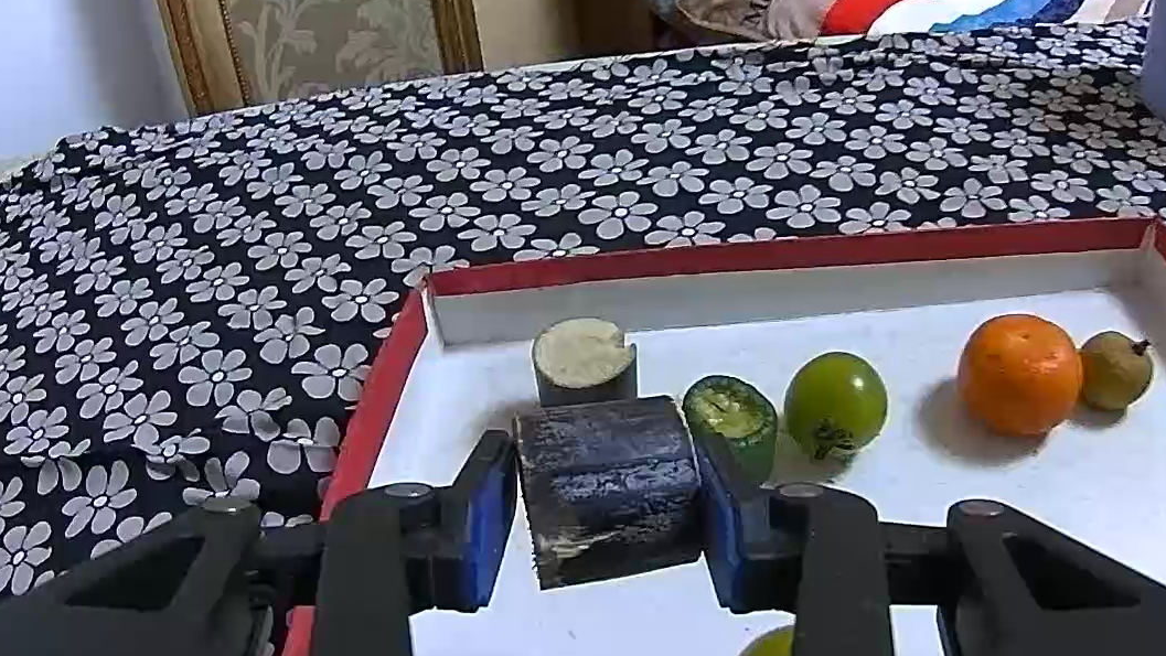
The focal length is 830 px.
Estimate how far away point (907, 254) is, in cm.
31.1
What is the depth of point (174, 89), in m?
0.850
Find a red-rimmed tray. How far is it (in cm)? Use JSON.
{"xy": [789, 257], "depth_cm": 31.3}
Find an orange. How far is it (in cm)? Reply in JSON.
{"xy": [1020, 375], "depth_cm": 24.3}
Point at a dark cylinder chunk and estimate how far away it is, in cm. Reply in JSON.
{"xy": [607, 485], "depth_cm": 12.8}
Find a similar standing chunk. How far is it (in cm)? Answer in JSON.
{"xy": [585, 364], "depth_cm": 26.6}
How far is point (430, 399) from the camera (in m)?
0.301
